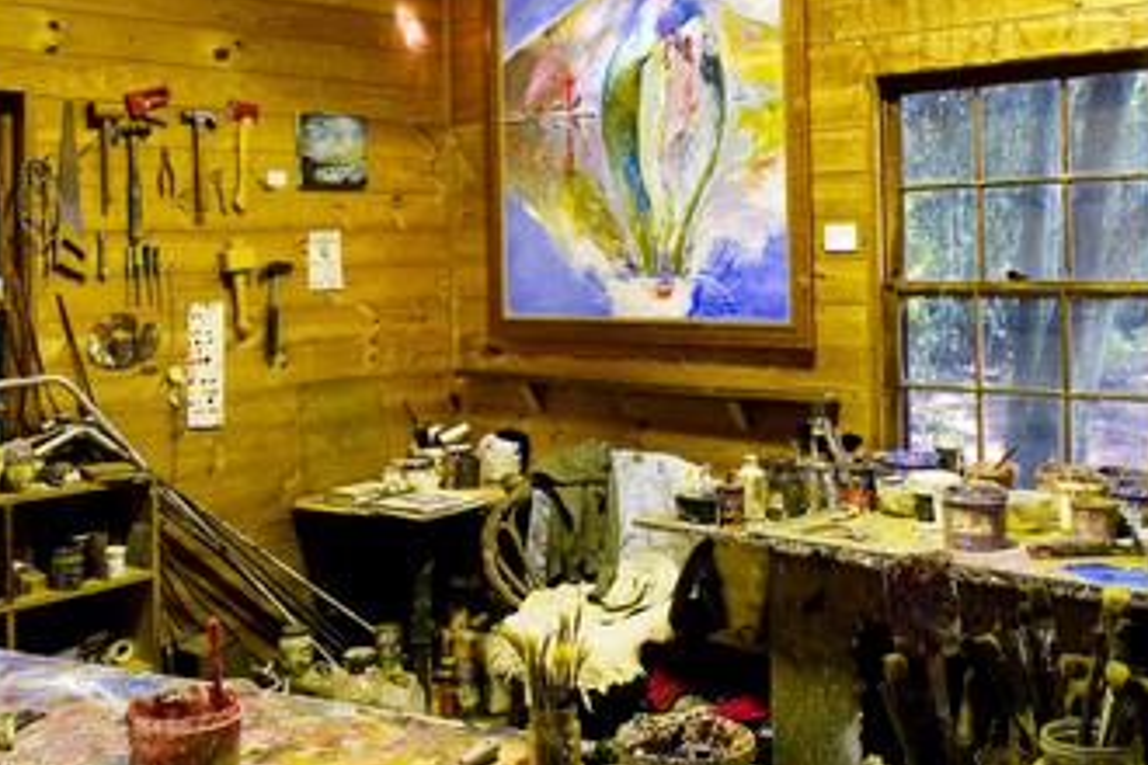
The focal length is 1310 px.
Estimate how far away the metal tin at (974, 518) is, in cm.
336.1
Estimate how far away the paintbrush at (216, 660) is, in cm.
198.4
